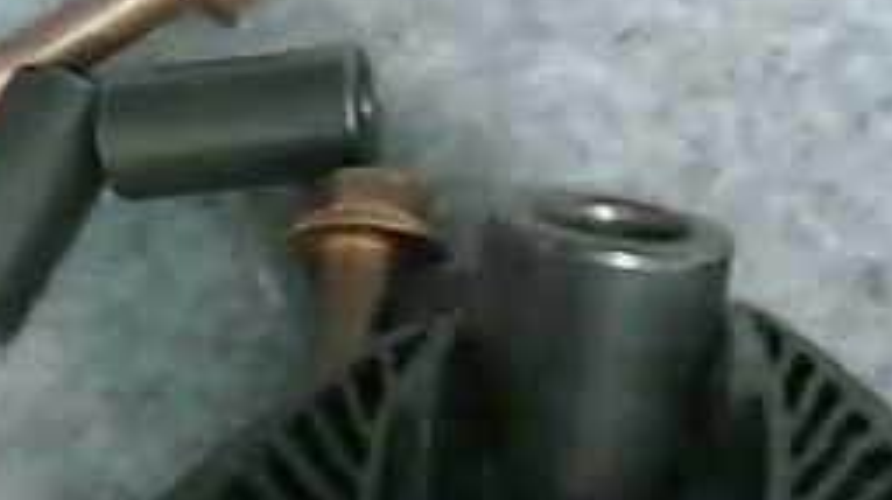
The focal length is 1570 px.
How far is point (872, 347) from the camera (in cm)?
19.2
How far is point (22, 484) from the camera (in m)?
0.189
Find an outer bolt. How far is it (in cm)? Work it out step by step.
Location: (362, 232)
Edges: (315, 278), (433, 260)
Size in the image = √((433 - 315)² + (278 - 260)²) = 119 px
Real size ≈ 1.5 cm
Distance = focal length × real size / size in the image = 1570 × 1.5 / 119 = 19.8 cm
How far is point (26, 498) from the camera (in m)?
0.188
